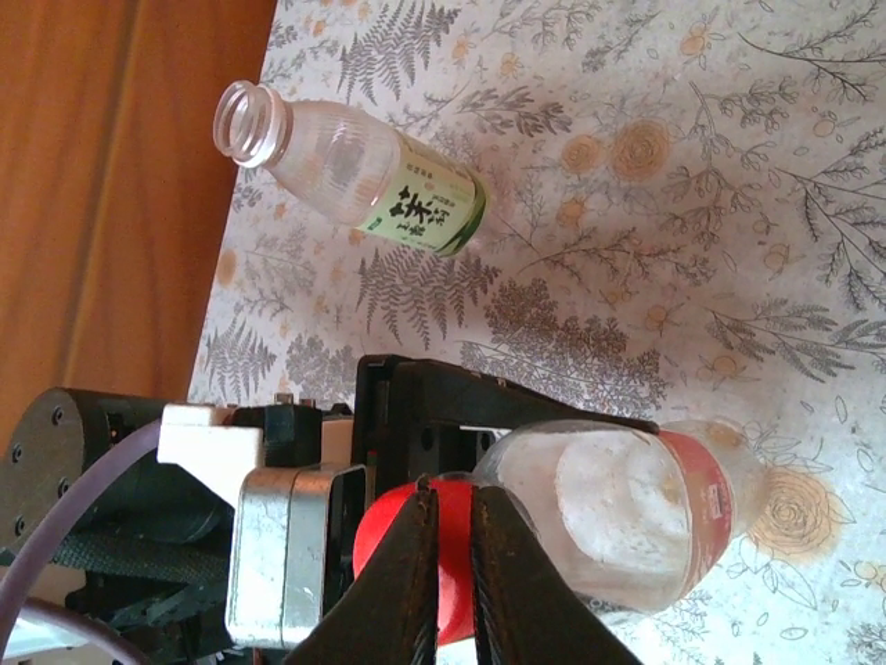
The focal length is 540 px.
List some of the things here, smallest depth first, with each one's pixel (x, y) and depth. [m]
clear bottle: [627, 518]; 0.153 m
clear bottle: [349, 165]; 0.292 m

